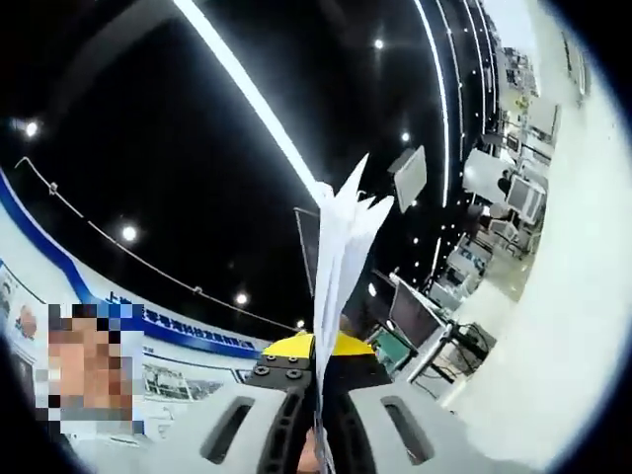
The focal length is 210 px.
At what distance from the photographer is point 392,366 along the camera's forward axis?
119.3cm

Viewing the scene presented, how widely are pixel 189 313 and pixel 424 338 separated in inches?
104.81

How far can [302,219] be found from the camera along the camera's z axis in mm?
816

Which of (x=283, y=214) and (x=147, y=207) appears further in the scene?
(x=283, y=214)

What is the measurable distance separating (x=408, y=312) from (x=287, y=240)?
2188 mm

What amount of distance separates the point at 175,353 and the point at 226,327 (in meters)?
1.335

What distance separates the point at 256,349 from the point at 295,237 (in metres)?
1.673

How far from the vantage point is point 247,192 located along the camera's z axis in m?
2.085

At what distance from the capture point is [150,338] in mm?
1263

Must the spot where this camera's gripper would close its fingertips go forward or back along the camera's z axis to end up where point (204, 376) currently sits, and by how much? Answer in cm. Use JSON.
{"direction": "forward", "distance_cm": 122.7}

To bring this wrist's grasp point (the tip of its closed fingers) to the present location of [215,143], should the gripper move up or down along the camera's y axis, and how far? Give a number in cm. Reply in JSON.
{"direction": "up", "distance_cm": 96.3}

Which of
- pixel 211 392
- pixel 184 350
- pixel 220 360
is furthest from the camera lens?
pixel 220 360

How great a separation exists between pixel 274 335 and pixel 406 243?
353.7cm

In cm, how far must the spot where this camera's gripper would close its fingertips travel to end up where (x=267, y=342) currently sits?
341.4

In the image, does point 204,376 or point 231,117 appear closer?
point 204,376

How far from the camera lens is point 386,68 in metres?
2.074

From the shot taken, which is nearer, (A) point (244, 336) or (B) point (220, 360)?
(B) point (220, 360)

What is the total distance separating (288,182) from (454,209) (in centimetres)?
532.4

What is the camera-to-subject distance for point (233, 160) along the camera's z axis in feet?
6.002

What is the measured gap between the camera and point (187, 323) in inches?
75.45

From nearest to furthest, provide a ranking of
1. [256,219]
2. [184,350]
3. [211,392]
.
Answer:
[211,392] < [184,350] < [256,219]

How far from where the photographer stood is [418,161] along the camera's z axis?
297.2cm

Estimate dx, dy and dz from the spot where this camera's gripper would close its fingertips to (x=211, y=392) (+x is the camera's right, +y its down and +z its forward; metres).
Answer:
(-0.881, 1.212, 1.087)

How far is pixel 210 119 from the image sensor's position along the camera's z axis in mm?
1489

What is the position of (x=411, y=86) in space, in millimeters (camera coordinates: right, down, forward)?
(1549, -2514, 2448)

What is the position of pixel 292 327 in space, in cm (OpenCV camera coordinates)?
(-46.6, 171.5, 381.4)

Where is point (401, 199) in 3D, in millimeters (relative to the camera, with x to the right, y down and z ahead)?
(1410, -666, 3216)
